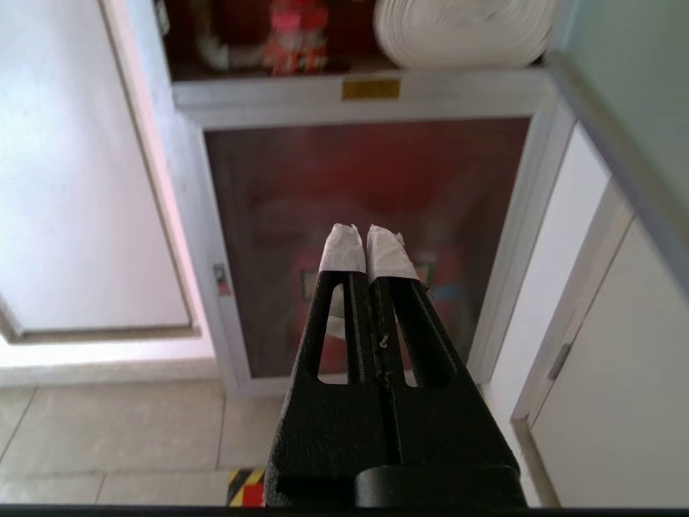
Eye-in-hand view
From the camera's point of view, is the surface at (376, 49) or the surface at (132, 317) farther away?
the surface at (132, 317)
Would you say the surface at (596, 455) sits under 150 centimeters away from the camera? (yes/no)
yes
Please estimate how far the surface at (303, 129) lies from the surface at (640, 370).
63.9 centimeters
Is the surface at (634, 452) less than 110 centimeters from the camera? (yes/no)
yes
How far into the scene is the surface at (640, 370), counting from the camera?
69.6 centimeters
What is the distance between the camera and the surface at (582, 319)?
84.7 centimeters
